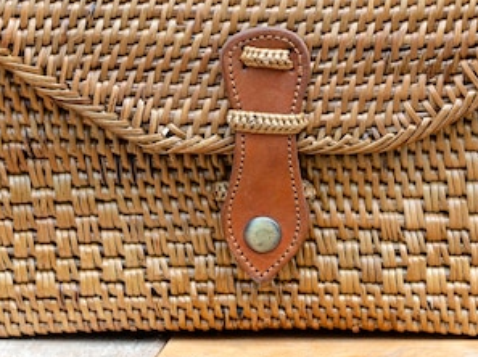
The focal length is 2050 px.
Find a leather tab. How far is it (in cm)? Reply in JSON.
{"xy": [266, 150], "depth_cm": 63.8}
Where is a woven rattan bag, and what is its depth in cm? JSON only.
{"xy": [274, 121], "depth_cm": 63.2}
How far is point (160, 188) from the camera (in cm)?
65.5
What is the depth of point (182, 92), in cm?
63.8
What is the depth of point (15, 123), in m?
0.653
